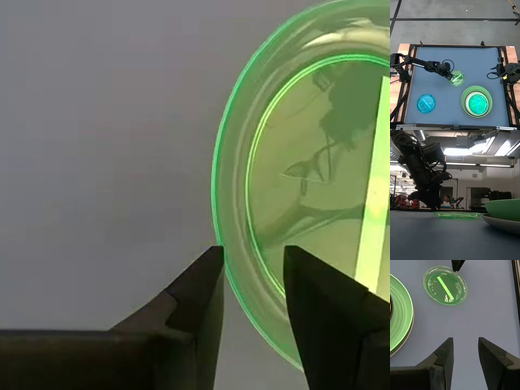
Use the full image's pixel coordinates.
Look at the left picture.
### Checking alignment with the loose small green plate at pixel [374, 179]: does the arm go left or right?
right

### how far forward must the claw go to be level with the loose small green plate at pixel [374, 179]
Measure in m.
~0.048 metres

